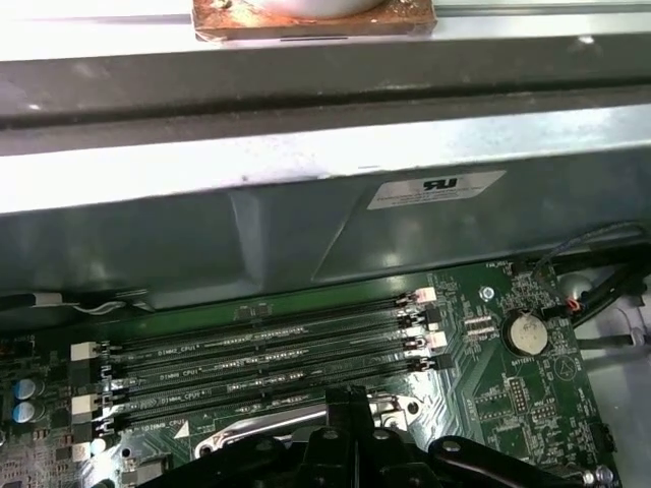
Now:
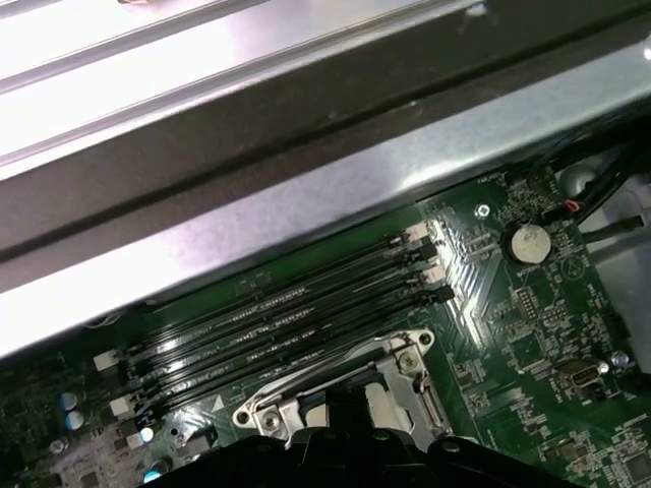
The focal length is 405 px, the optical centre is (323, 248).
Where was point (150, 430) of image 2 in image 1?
[103, 442]
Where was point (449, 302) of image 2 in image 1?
[445, 372]
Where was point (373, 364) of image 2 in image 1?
hidden
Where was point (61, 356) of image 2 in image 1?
[33, 340]
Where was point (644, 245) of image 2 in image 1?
[632, 364]
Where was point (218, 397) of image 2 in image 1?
[185, 422]
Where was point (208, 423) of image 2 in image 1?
[166, 450]
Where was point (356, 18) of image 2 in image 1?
hidden
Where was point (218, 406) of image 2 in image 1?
[183, 433]
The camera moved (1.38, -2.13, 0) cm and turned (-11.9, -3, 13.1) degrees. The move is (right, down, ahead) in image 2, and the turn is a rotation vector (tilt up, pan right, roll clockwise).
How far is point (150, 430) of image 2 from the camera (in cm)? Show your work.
Same point in image 1: (103, 442)
Lens distortion: small
With the camera's turn undone = (103, 442) rotated by (11.9, 3, -13.1) degrees = (181, 381)
Parallax in y = 381 - 430 = -49 px
Pixels from centre = 381 - 248 = 133 px
Depth = (focal length * move down - pixels from centre * move ahead) / parallax = (405 * (-2.13) - 133 * 0) / (-49) = (-862.65 - 0) / (-49) = -862.65 / (-49) = 17.6 cm
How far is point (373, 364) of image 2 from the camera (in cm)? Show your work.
Same point in image 1: hidden, so can't triangulate
Depth ~ 18.8 cm
